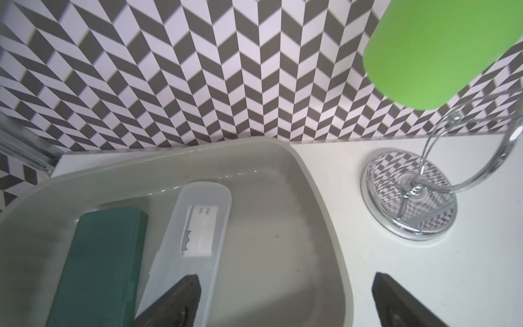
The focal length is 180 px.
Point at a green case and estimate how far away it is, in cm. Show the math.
Pixel: (95, 296)
Opposite edges: (65, 263), (139, 273)
Span in the image = sqrt((139 - 65)^2 + (273 - 263)^2) = 75 px
True span: about 9.6 cm
Depth = focal length * true span / span in the image = 180 * 9.6 / 75 = 23.0 cm
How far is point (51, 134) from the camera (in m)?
0.306
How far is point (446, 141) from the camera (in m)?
0.379
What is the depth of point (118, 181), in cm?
27.3
